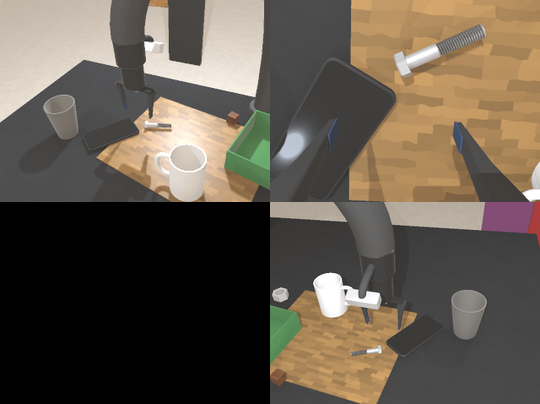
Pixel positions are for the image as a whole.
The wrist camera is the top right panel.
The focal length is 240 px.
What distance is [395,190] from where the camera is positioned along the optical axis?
0.261m

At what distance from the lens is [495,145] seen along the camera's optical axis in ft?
0.797

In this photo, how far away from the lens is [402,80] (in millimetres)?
213

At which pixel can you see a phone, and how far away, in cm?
(327,101), 20.9 cm

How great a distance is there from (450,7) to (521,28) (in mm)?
62

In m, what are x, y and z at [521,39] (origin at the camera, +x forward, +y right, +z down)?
(0.202, 0.097, -0.051)

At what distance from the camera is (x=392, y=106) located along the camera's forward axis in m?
0.215

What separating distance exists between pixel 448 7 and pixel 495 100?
3.69 inches

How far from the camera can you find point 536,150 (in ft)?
0.811

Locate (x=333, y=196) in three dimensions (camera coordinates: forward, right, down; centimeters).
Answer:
(26.5, -7.7, 10.3)

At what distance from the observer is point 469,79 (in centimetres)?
21.5

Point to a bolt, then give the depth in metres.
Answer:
(437,50), 0.188 metres

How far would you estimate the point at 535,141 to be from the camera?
0.798ft

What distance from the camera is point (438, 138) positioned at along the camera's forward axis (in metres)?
0.238
